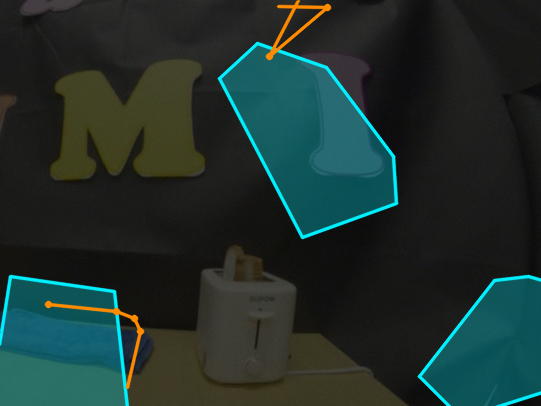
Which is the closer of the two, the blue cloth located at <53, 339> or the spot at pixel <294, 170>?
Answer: the blue cloth located at <53, 339>
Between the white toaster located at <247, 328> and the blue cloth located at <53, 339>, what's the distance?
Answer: 34.1 centimetres
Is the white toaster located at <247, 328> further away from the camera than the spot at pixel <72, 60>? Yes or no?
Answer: no
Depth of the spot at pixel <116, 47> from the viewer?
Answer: 76.4 centimetres
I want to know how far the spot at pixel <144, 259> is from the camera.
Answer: 66.8 centimetres
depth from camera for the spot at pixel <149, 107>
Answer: 73.1 centimetres
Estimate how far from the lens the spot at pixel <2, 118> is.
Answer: 71.7 centimetres
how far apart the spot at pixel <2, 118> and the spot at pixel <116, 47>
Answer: 37.5 centimetres
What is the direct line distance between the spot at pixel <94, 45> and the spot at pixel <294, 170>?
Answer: 62.4 centimetres
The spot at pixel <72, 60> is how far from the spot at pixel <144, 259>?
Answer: 63.4 centimetres
